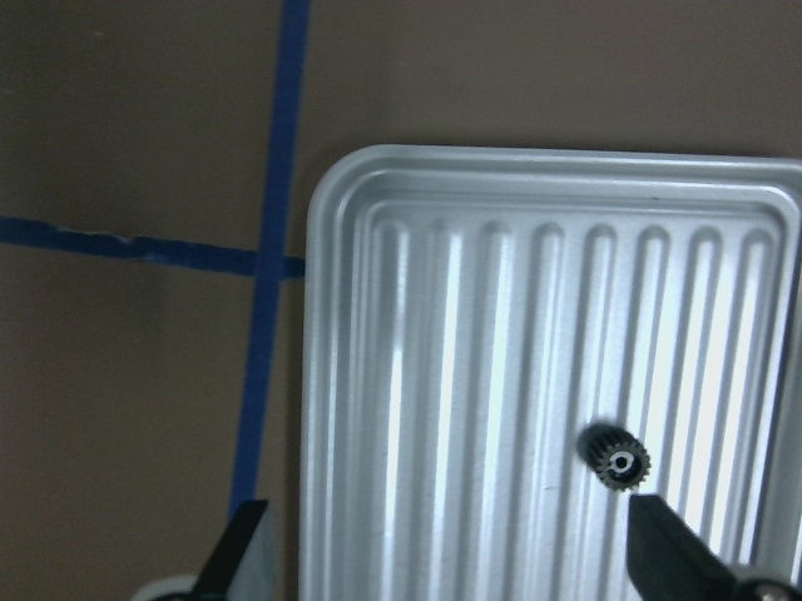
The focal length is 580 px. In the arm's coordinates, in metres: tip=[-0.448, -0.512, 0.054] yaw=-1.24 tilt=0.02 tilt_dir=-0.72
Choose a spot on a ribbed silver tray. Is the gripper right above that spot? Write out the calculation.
Ribbed silver tray: at (328, 377)
Where the gripper would land: (432, 438)
Error right in the image: about -0.038 m
Error up in the image: about 0.026 m
Image right, in the arm's axes = (cos(yaw), sin(yaw)) = (cos(-1.24), sin(-1.24)) = (0.325, -0.946)
Image up, in the arm's axes = (-sin(yaw), cos(yaw)) = (0.946, 0.325)
Move = error right * image right + error up * image up = -0.038 * (0.325, -0.946) + 0.026 * (0.946, 0.325) = (0.012, 0.044) m
Goal = tip + move = (-0.448, -0.512) + (0.012, 0.044) = (-0.436, -0.468) m
Length of the move = sqrt(0.012^2 + 0.044^2) = 0.046 m
Lined up (within 0.02 m)? 0.046 >= 0.02, so no
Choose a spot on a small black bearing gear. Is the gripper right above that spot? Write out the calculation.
Small black bearing gear: at (615, 457)
Where the gripper would land: (432, 438)
Error right in the image: about 0.069 m
Error up in the image: about -0.009 m
Image right, in the arm's axes = (cos(yaw), sin(yaw)) = (cos(-1.24), sin(-1.24)) = (0.325, -0.946)
Image up, in the arm's axes = (-sin(yaw), cos(yaw)) = (0.946, 0.325)
Move = error right * image right + error up * image up = 0.069 * (0.325, -0.946) + (-0.009) * (0.946, 0.325) = (0.014, -0.068) m
Goal = tip + move = (-0.448, -0.512) + (0.014, -0.068) = (-0.434, -0.580) m
Length of the move = sqrt(0.014^2 + (-0.068)^2) = 0.069 m
Lined up (within 0.02 m)? 0.069 >= 0.02, so no
